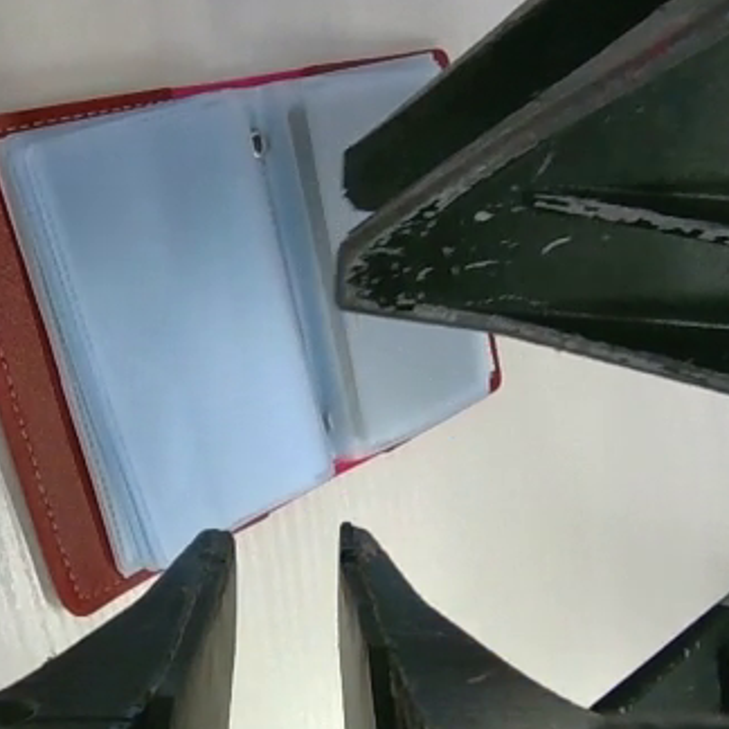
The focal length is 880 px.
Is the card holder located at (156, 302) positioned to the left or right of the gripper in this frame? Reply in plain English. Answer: To center on the card holder located at (156, 302), the arm must translate left.
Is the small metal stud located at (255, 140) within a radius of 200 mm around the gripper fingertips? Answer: Yep.
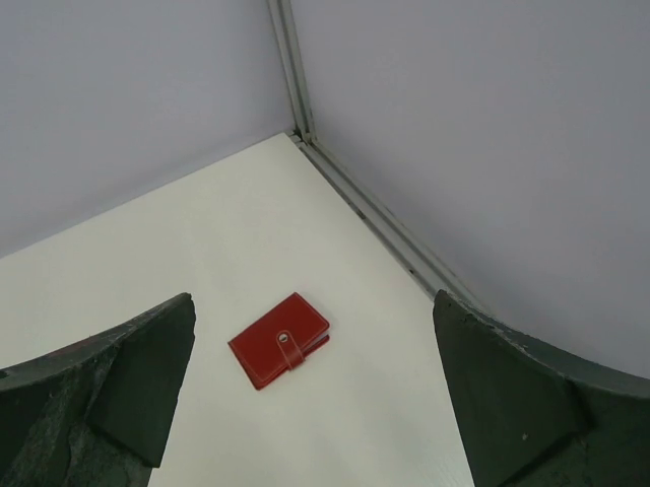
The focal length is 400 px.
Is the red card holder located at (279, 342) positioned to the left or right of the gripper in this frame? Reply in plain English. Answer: To center on the red card holder located at (279, 342), the arm must translate left.
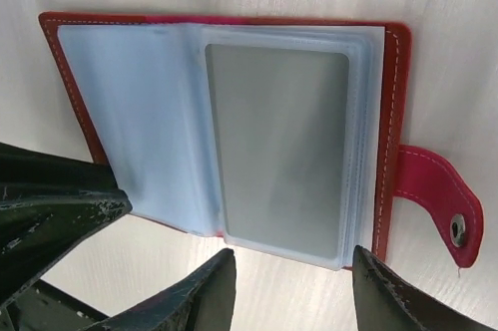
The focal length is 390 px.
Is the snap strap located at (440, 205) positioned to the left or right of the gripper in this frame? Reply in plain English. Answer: To center on the snap strap located at (440, 205), the arm must translate right.
